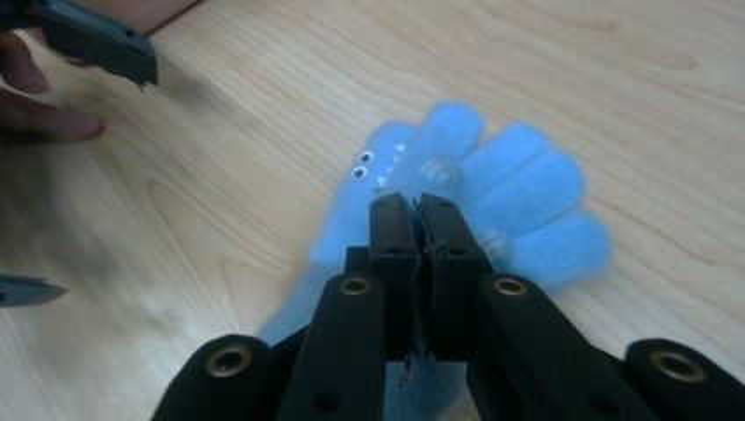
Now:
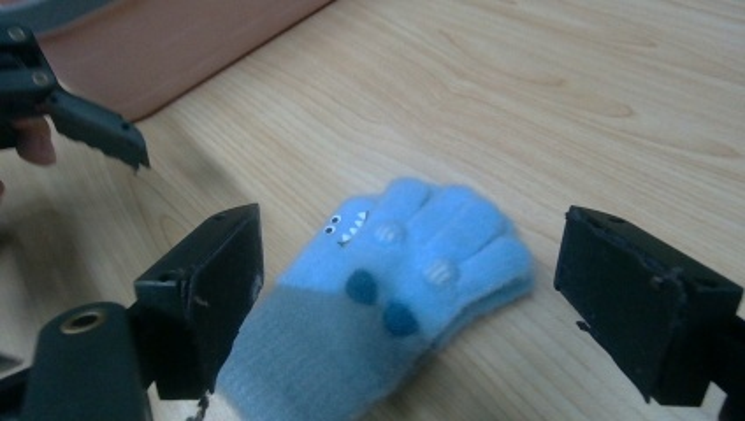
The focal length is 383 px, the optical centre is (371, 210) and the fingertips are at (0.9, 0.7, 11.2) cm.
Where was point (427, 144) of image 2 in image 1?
[465, 97]
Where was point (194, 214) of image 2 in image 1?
[191, 181]
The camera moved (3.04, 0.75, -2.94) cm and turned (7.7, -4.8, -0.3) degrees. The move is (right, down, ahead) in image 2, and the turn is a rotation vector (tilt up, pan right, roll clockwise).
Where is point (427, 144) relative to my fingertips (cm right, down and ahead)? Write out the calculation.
Match in image 1: (465, 97)
Lens distortion: small
With the camera's turn undone = (465, 97) rotated by (-7.7, 4.8, 0.3) degrees = (497, 150)
Disparity in x = 497 − 427 = 70 px
Pixels from centre = 497 − 371 = 126 px
Depth = (focal length × move right − pixels from centre × move ahead) / disparity = (383 × 3.04 − 126 × (-2.94)) / 70 = (1164.32 − (-370.44)) / 70 = 1534.76 / 70 = 21.9 cm
Right of the camera = (x − centre x) × depth / focal length = (427 − 371) × 21.9 / 383 = 3.2 cm
Down from the camera = (y − centre y) × depth / focal length = (144 − 210) × 21.9 / 383 = -3.8 cm
From the fingertips = (right, down, depth) − fingertips = (3.2, -3.8, 21.9) − (0.9, 0.7, 11.2) = (2.3, -4.5, 10.7) cm
If I closed now, would that point be between the fingertips? no
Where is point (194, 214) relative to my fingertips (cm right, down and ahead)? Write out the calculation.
Match in image 1: (191, 181)
Lens distortion: small
With the camera's turn undone = (191, 181) rotated by (-7.7, 4.8, 0.3) degrees = (229, 232)
Disparity in x = 229 − 194 = 35 px
Pixels from centre = 229 − 371 = -142 px
Depth = (focal length × move right − pixels from centre × move ahead) / disparity = (383 × 3.04 − (-142) × (-2.94)) / 35 = (1164.32 − 417.48) / 35 = 746.84 / 35 = 21.3 cm
Right of the camera = (x − centre x) × depth / focal length = (194 − 371) × 21.3 / 383 = -9.8 cm
Down from the camera = (y − centre y) × depth / focal length = (214 − 210) × 21.3 / 383 = 0.2 cm
From the fingertips = (right, down, depth) − fingertips = (-9.8, 0.2, 21.3) − (0.9, 0.7, 11.2) = (-10.7, -0.5, 10.1) cm
If I closed now, would that point be between the fingertips? no
